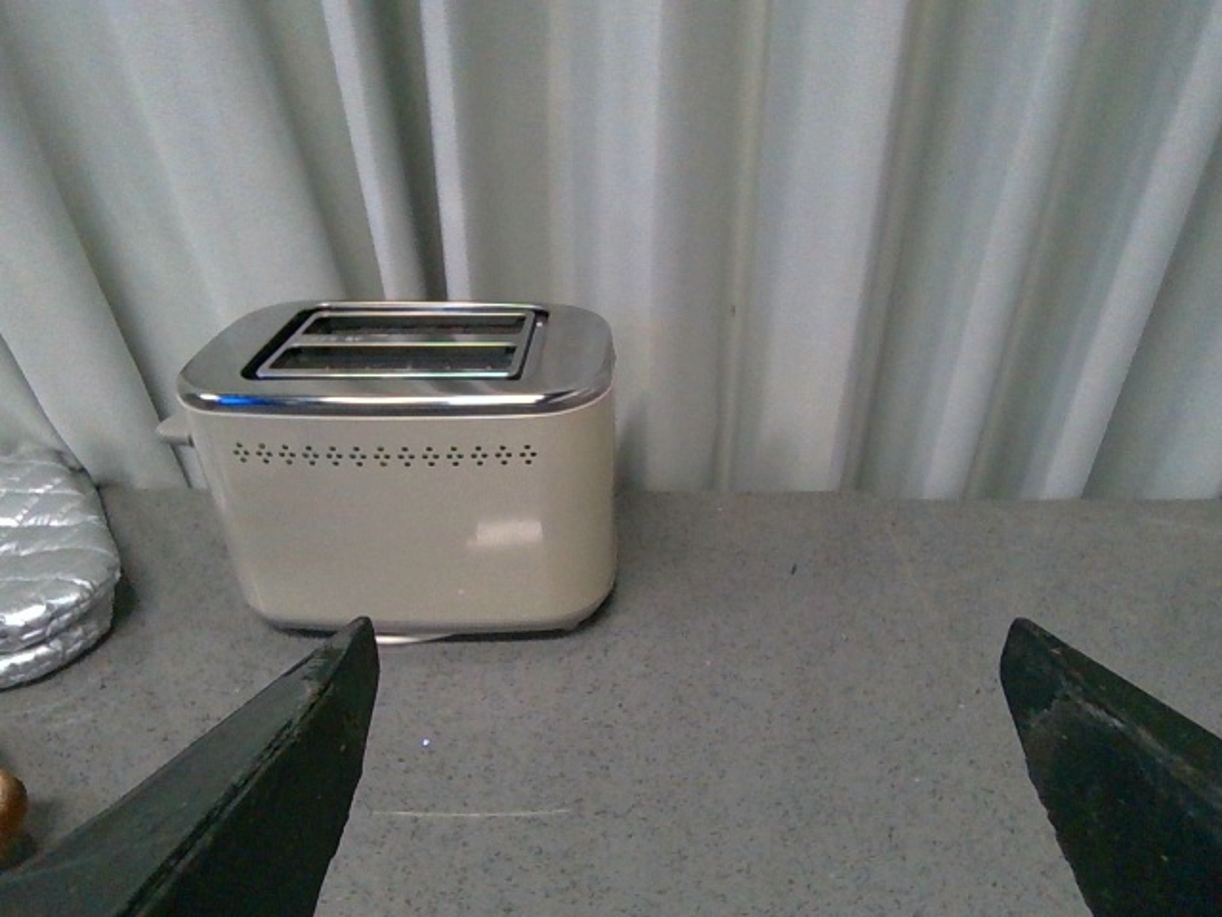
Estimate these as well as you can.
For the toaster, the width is 234 mm.
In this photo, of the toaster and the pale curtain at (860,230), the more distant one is the pale curtain.
